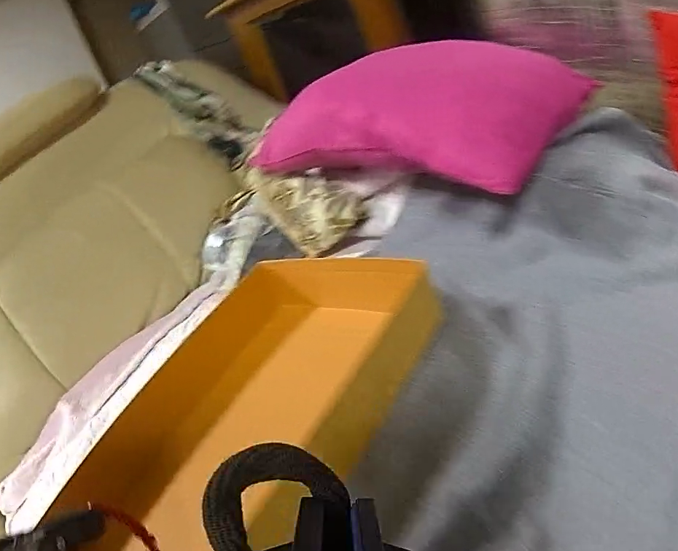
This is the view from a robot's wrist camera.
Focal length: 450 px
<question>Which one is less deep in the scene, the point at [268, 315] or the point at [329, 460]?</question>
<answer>The point at [329, 460] is the nearer one.</answer>
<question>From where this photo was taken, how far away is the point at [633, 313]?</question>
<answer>Close to 34.9 cm.</answer>
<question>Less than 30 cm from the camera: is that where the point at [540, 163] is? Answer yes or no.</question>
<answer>no</answer>
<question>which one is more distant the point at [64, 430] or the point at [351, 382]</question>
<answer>the point at [64, 430]</answer>
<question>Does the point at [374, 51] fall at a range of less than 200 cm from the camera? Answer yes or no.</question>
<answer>yes</answer>
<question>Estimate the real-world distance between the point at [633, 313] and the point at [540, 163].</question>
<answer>About 24.2 cm apart.</answer>
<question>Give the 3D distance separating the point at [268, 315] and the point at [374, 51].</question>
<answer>It comes to 59.5 cm.</answer>
